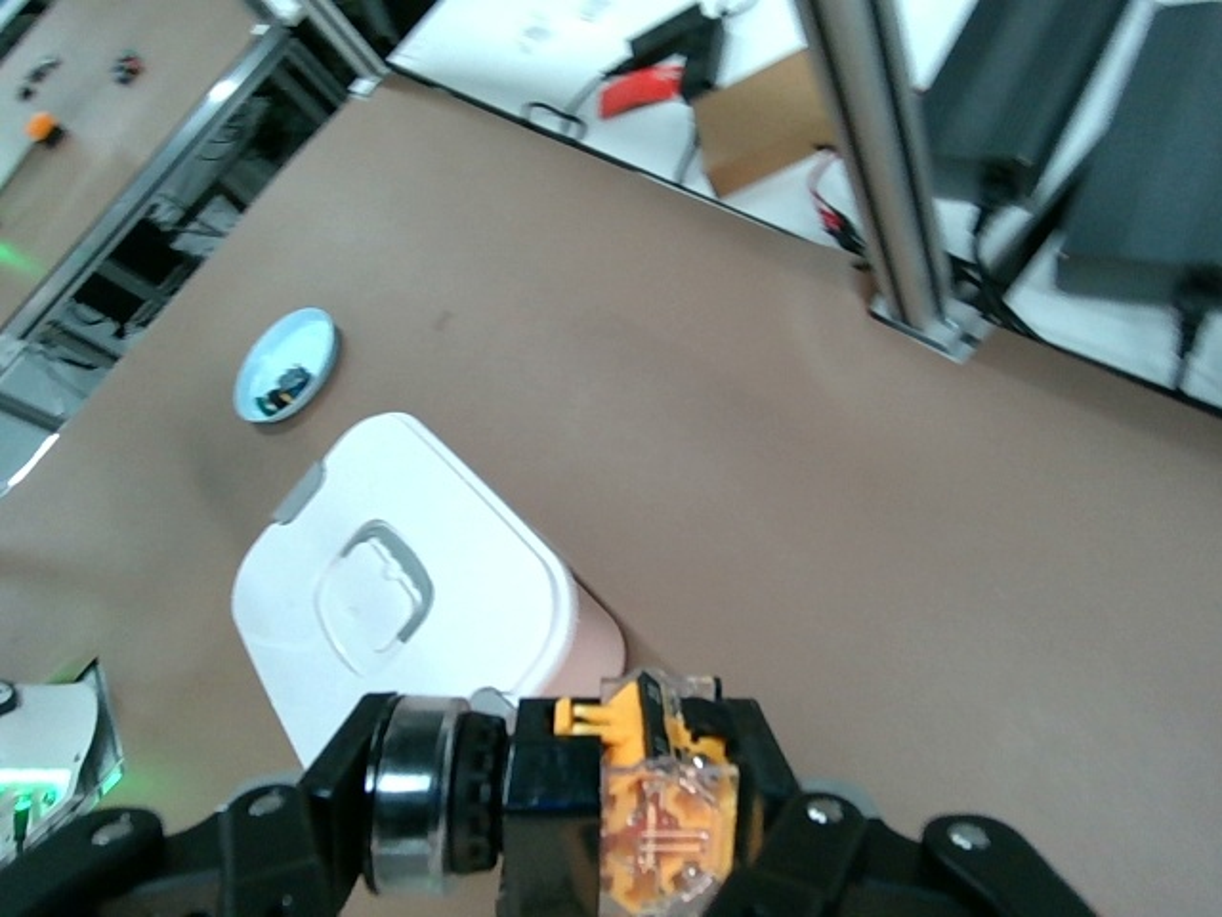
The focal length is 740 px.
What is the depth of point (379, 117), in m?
1.292
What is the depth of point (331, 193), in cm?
125.0
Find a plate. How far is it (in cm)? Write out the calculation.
Pixel: (287, 367)
Opposite edges: (247, 420), (326, 314)
Apparent span = sqrt((326 - 247)^2 + (420 - 314)^2) = 132 px
Real span ≈ 18.6 cm
Depth = focal length * real span / apparent span = 740 * 18.6 / 132 = 104.3 cm
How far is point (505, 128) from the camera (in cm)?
107.6
